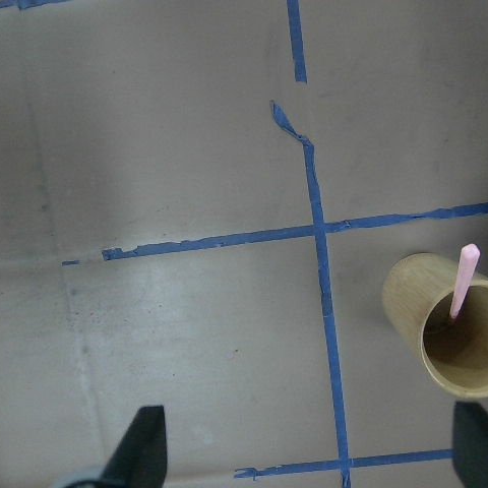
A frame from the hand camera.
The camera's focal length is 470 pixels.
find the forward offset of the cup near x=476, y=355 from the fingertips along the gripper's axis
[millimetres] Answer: 205 millimetres.
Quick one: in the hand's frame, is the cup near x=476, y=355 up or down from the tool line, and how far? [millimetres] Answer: Move the gripper 48 millimetres down.
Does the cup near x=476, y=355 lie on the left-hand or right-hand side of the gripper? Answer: I'd say right.
